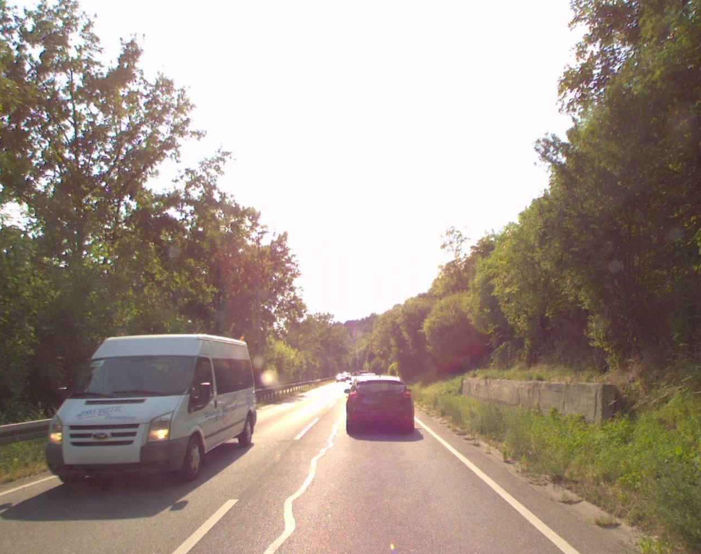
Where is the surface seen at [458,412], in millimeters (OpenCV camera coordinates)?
(3467, 4275, 16549)

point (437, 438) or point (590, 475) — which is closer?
point (590, 475)

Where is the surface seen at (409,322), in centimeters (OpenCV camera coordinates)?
(541, 416, 4842)

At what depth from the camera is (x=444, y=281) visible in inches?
1932

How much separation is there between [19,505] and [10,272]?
334 inches

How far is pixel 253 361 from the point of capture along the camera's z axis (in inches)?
495

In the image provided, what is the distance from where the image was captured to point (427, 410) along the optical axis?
67.1 feet

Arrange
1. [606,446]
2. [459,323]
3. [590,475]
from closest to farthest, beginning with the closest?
[590,475], [606,446], [459,323]

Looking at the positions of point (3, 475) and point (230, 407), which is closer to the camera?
point (3, 475)

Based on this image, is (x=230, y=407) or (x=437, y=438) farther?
(x=437, y=438)

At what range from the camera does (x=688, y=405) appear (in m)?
7.95

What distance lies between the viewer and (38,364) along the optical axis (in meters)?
16.3

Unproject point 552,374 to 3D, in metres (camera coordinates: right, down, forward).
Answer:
(6.17, 2.93, 15.99)

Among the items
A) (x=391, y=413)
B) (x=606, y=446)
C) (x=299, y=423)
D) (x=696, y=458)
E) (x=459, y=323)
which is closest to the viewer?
(x=696, y=458)

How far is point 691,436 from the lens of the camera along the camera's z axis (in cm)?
702

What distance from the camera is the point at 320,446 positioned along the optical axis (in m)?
10.6

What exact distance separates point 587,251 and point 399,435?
620 centimetres

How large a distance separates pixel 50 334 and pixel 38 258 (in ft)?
8.12

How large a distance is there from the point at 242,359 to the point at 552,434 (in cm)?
642

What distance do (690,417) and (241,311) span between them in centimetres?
3124

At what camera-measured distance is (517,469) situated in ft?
25.8

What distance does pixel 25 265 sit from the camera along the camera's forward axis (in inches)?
532

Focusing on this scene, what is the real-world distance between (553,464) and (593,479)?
2.92ft
